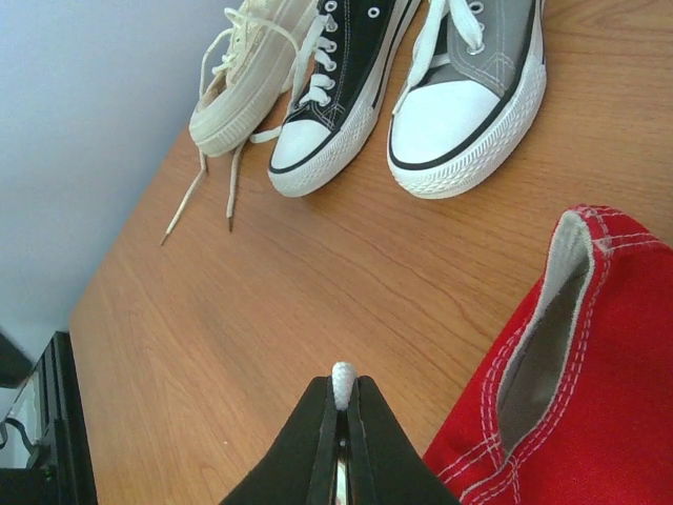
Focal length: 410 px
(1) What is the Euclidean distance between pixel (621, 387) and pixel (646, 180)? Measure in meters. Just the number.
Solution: 0.105
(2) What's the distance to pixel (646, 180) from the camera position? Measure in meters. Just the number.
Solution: 0.182
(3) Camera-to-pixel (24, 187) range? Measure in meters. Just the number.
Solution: 0.588
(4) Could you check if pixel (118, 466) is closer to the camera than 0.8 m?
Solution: Yep.
